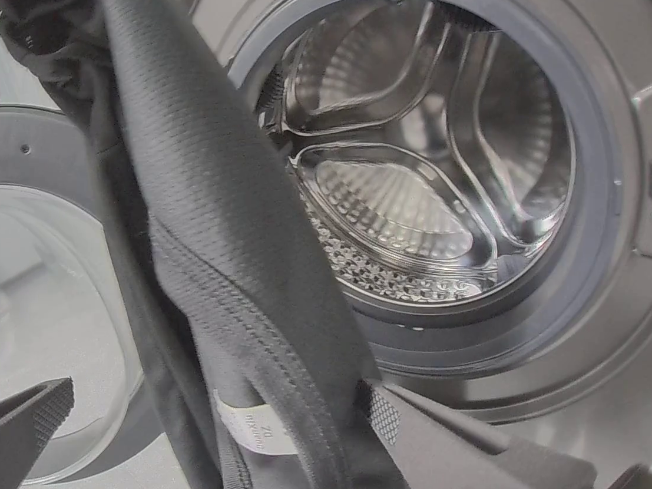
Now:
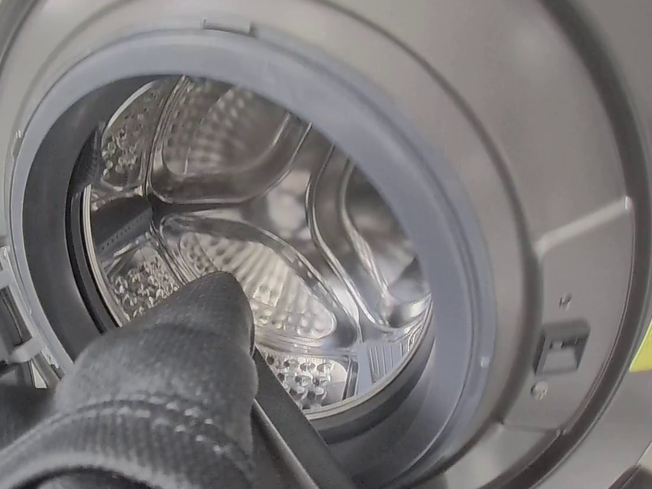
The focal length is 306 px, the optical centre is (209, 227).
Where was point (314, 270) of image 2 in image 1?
[452, 186]
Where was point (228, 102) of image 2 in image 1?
[352, 39]
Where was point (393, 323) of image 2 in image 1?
[525, 239]
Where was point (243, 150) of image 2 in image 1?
[377, 79]
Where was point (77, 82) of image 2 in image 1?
[298, 7]
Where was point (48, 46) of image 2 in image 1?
out of view
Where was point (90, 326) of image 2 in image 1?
hidden
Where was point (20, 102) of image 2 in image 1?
[222, 34]
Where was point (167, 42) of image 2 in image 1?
out of view
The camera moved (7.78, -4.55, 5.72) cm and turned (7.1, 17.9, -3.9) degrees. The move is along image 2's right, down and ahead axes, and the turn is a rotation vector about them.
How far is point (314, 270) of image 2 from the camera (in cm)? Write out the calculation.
In image 1: (452, 186)
Lens distortion: too large to triangulate
Depth ~ 41.9 cm
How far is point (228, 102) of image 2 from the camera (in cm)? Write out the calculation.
In image 1: (352, 39)
Lens distortion: too large to triangulate
Depth ~ 42.4 cm
